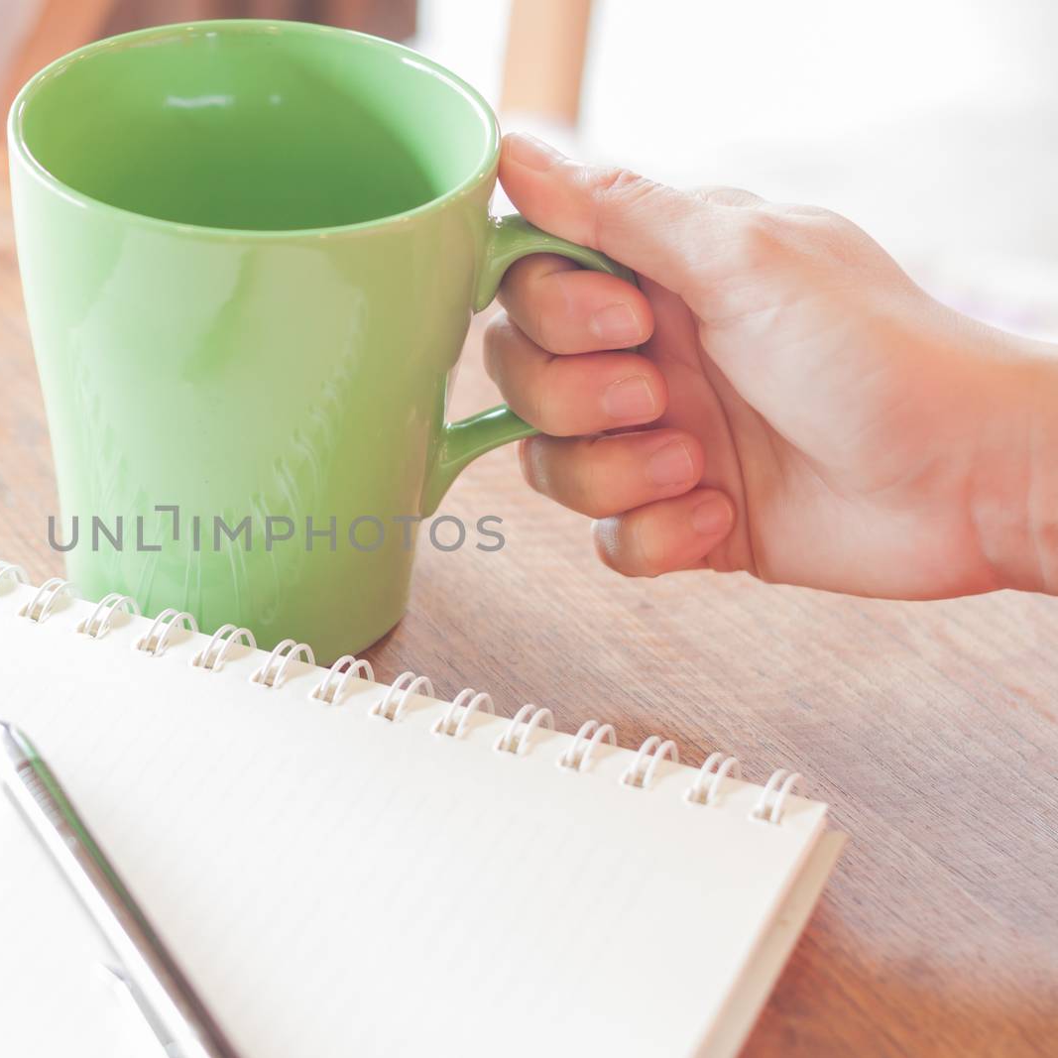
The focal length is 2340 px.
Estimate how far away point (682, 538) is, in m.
0.472
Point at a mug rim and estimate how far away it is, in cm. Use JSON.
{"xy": [246, 29], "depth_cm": 44.4}
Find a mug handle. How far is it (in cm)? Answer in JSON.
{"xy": [502, 417], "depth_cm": 46.0}
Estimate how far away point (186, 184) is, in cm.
46.3
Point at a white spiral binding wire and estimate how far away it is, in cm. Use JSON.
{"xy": [275, 663], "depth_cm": 42.0}
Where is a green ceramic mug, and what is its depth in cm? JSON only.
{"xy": [261, 316], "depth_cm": 39.7}
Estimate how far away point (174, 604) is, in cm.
44.3
